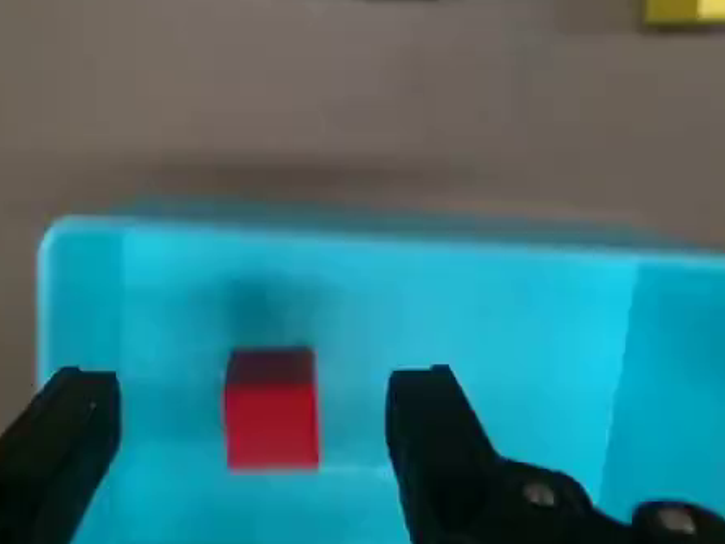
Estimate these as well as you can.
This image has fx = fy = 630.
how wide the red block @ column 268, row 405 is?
4.8 centimeters
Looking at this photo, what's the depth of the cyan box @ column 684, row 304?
32.9 centimeters
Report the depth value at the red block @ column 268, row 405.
31.8 centimeters
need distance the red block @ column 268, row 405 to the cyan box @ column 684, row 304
22.4 centimeters
